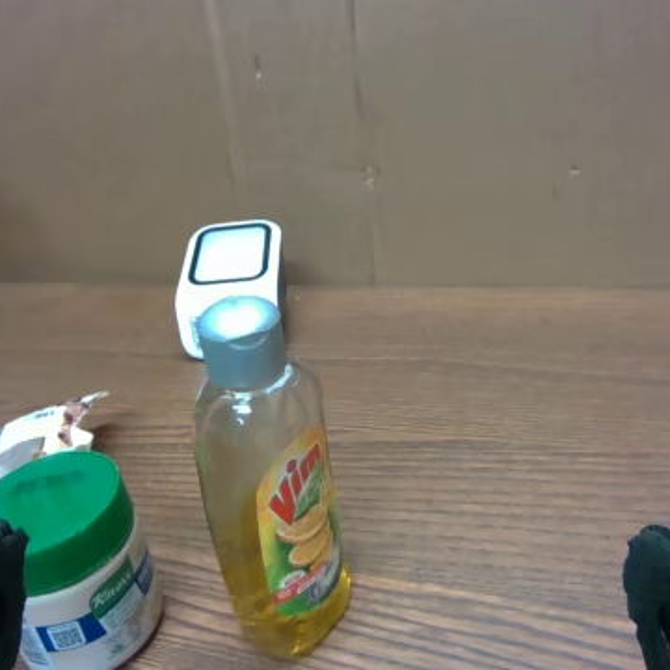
**Question:** If only the left half of the picture were blacked out, would the jar seen at (60, 499) be mostly blacked out too?
A) yes
B) no
**Answer:** A) yes

**Question:** Suppose a pointer is wrongly resting on the jar seen at (60, 499) instead of the bottle seen at (263, 466). To fix it, should it slide right or left in the picture?
A) left
B) right
**Answer:** B) right

